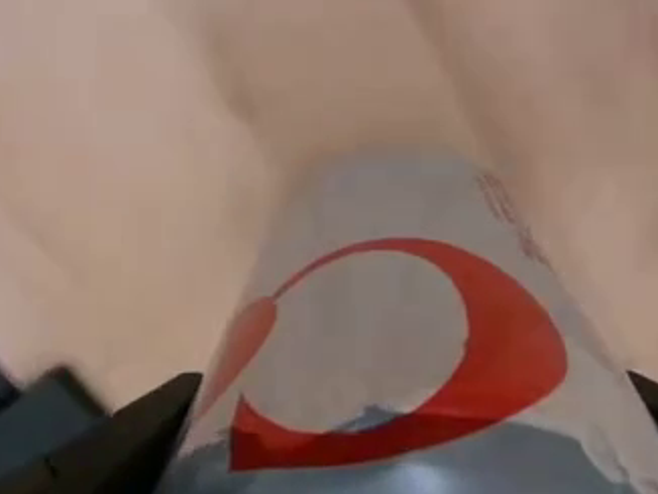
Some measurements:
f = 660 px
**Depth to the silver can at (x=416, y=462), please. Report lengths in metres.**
The silver can at (x=416, y=462) has a depth from the camera of 0.056 m.

